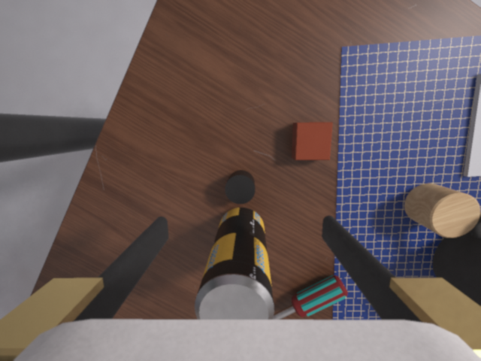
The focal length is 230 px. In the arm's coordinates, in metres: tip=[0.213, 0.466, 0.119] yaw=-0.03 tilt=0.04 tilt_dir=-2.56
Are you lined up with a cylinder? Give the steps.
Cylinder: at (240, 187)
Where the gripper would land: (247, 190)
Offset right in the image ~ -0.006 m
Offset up in the image ~ 0.003 m
Image right, in the arm's axes = (cos(yaw), sin(yaw)) = (cos(-0.03), sin(-0.03)) = (1.000, -0.030)
Image up, in the arm's axes = (-sin(yaw), cos(yaw)) = (0.030, 1.000)
Move = offset right * image right + offset up * image up = -0.006 * (1.000, -0.030) + 0.003 * (0.030, 1.000) = (-0.006, 0.003) m
Target = tip + move = (0.213, 0.466) + (-0.006, 0.003) = (0.207, 0.469) m
Distance to move = sqrt((-0.006)**2 + 0.003**2) = 0.007 m
Lined up (within 0.02 m)? 0.007 < 0.02, so yes
